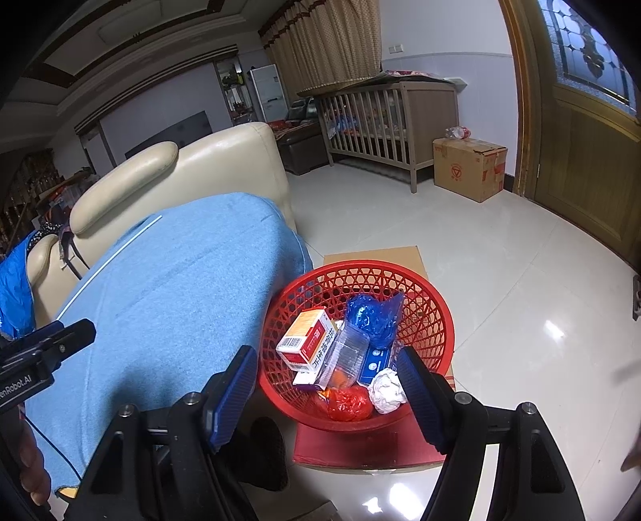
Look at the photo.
Tell me the distance from the camera to the surface at (166, 172). Answer in centimeters.
Answer:
Roughly 67.8 centimeters.
Tell me the distance from the camera to the surface at (293, 164). Answer in centimeters.
Answer:
Roughly 248.9 centimeters.
Tell me the distance from the camera to the surface at (446, 162). Answer in centimeters.
Answer:
Roughly 150.0 centimeters.
Tell me the distance from the camera to the surface at (419, 219). Answer in centimeters.
Answer:
Roughly 144.0 centimeters.
Tell me the distance from the camera to the surface at (408, 424). Answer in centimeters.
Answer:
Roughly 29.5 centimeters.
Tell me the distance from the camera to the surface at (183, 405). Answer in centimeters.
Answer:
Roughly 6.7 centimeters.
